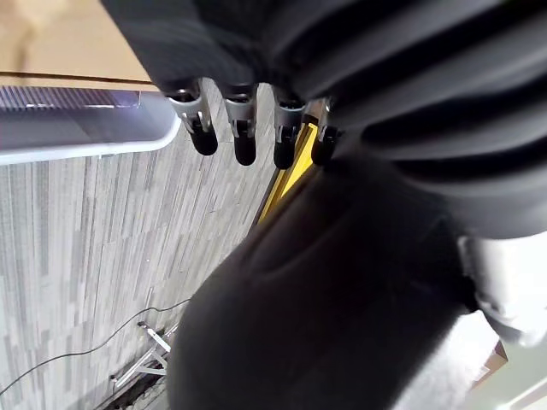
**Question:** the depth at the spot at (257, 256)? Reply in plain English.
**Answer:** I'd say 119 mm.

**Question:** Camera-to-spot at (471, 242) range? Reply in plain English.
**Answer:** It's about 83 mm away.

**Question:** Compute the depth of the spot at (174, 184) in camera coordinates. Reply in plain English.
**Answer:** Maybe 1162 mm.

